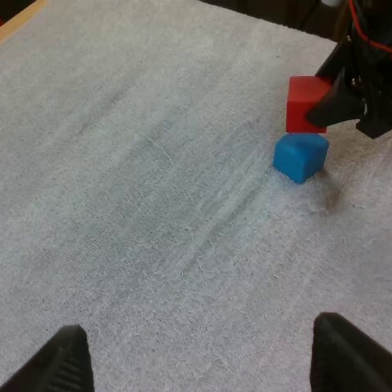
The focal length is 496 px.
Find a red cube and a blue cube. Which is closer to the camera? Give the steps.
Red cube: at (307, 103), depth ~ 45.3 cm
Blue cube: at (300, 156), depth ~ 50.6 cm
Compare the depths: 45.3 < 50.6
Answer: red cube
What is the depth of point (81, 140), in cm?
60.0
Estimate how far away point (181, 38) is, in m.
0.71
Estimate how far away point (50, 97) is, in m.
0.65
